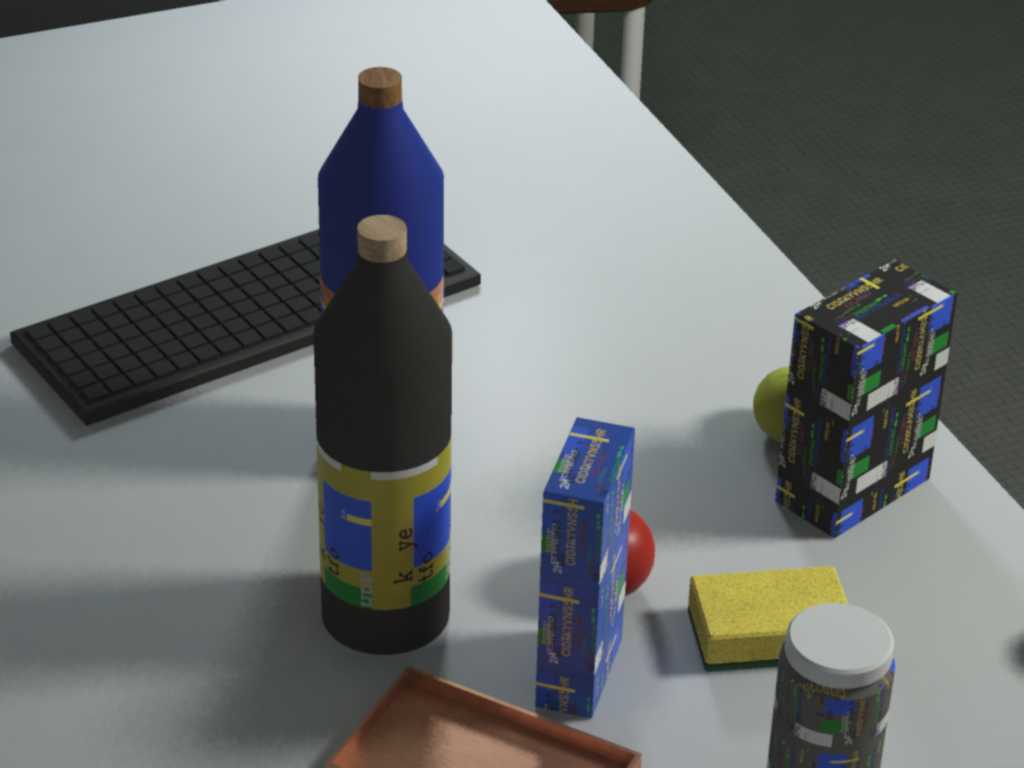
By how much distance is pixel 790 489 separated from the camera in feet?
5.917

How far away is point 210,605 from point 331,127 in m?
0.661

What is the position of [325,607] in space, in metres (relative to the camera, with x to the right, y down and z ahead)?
(-0.126, 0.151, 1.687)

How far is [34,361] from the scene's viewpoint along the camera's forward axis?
6.326 feet

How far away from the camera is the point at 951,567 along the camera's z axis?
5.794ft

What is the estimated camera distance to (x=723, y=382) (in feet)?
6.375

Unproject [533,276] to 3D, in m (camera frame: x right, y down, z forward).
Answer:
(0.018, -0.089, 2.060)

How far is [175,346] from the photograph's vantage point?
1.937 metres

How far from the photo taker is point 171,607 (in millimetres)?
1713

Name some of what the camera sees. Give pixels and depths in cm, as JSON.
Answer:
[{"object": "sponge", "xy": [754, 612], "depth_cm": 167.4}, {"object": "keyboard", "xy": [189, 328], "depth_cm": 195.7}]

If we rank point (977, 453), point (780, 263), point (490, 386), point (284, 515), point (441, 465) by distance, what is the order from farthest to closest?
point (977, 453) > point (780, 263) > point (490, 386) > point (284, 515) > point (441, 465)

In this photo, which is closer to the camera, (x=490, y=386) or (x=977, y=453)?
(x=490, y=386)

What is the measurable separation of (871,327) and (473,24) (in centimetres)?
82.3

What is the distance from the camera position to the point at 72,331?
195.0 centimetres

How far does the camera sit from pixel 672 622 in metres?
1.711

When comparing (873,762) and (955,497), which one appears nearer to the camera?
(873,762)

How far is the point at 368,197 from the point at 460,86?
642 mm

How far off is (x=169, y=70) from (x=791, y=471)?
828mm
